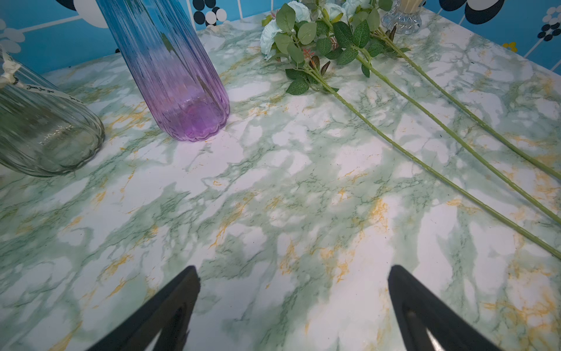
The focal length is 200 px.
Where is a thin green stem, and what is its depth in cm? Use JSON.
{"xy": [380, 76], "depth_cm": 34.4}
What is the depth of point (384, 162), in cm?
28.4
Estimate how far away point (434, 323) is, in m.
0.06
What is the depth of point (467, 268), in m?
0.21
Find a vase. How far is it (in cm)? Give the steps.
Position in the image: (174, 73)
Edge pixels: (133, 78), (201, 44)
Span in the image = √((201 − 133)² + (78 − 44)²) = 76 px
Actual span ≈ 8.6 cm
Depth = focal length × actual span ÷ span in the image = 200 × 8.6 ÷ 76 = 22.6 cm
